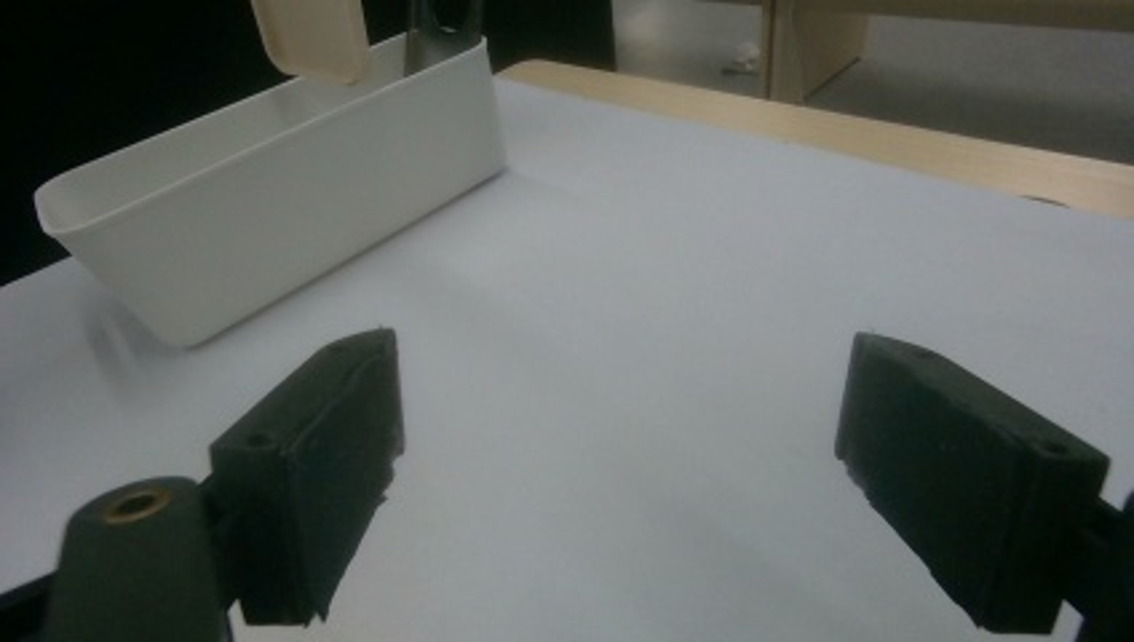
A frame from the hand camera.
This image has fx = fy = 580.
Tip to tip, the white tray measures about 25.9 cm.
The camera sees the white tray at a depth of 32.4 cm.
